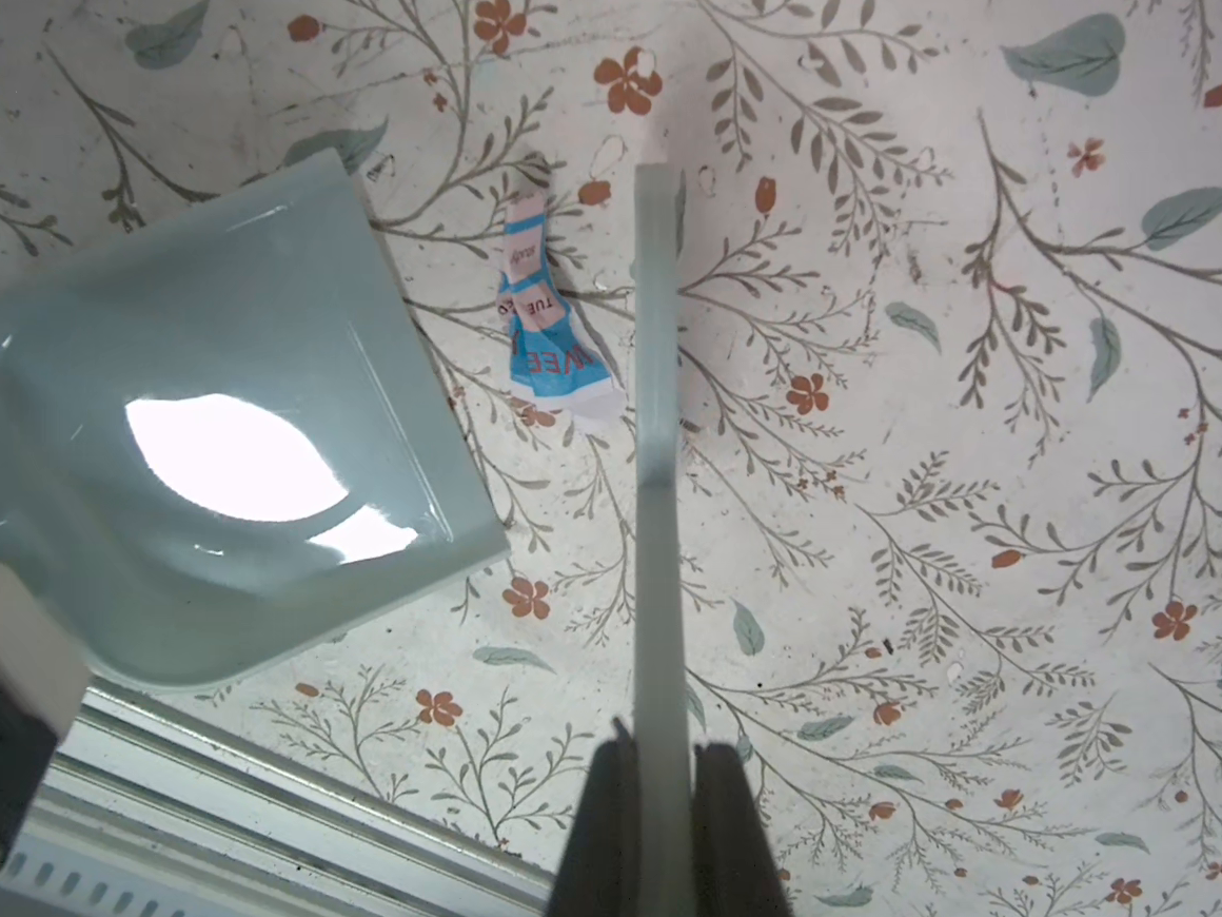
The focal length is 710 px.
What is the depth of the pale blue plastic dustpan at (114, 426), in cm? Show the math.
Physical size ≈ 13.8 cm
Edges: (46, 268), (224, 681)
Size in pixels = √((224 - 46)² + (681 - 268)²) = 450 px
Depth = focal length × physical size / size in pixels = 710 × 13.8 / 450 = 21.8 cm
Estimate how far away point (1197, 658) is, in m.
0.286
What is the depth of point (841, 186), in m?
0.206
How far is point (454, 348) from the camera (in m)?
0.220
